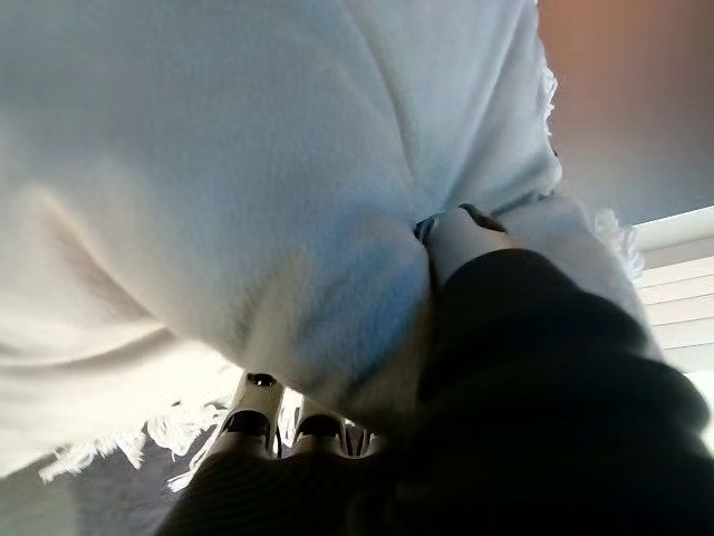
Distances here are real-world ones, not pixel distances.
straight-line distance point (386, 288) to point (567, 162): 937 millimetres.
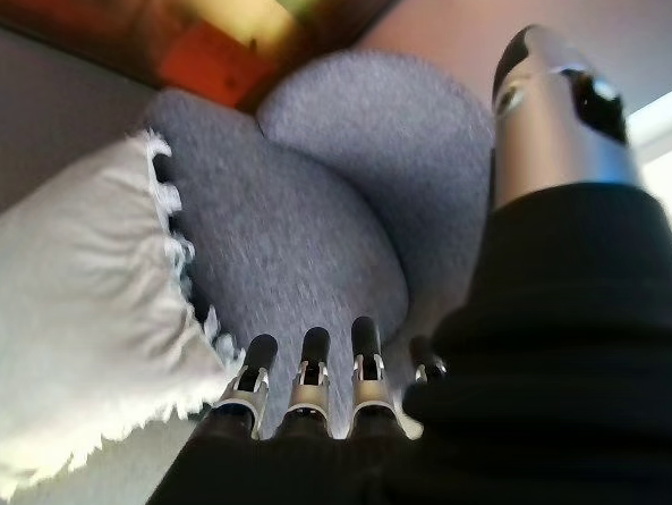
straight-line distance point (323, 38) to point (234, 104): 383 millimetres.
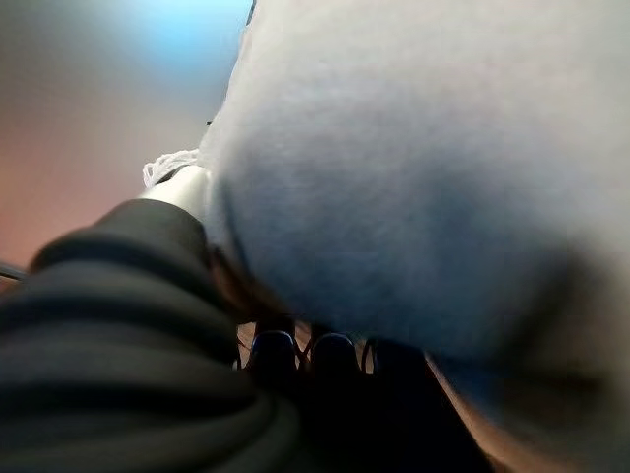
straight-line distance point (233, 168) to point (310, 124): 25 millimetres.
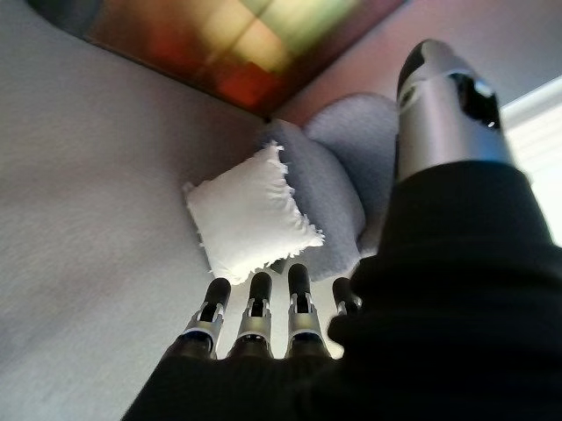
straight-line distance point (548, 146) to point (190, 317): 1995 millimetres.
